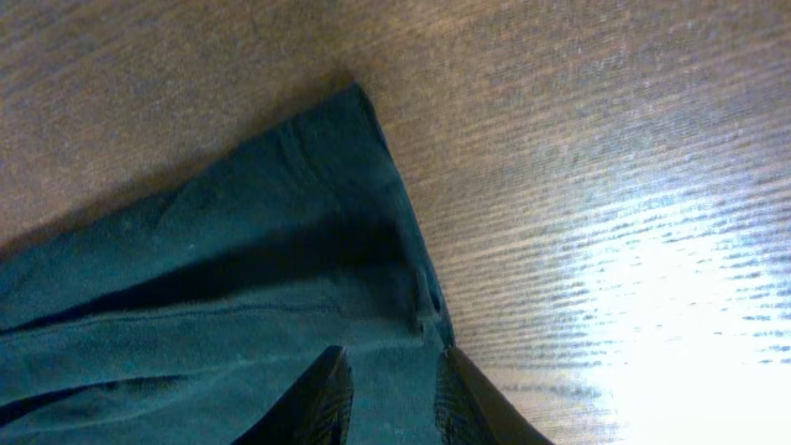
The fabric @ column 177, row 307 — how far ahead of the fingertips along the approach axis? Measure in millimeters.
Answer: It's 56 millimeters.
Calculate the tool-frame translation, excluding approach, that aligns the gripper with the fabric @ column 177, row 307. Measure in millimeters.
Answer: You'd move 84 millimeters left and 24 millimeters down.
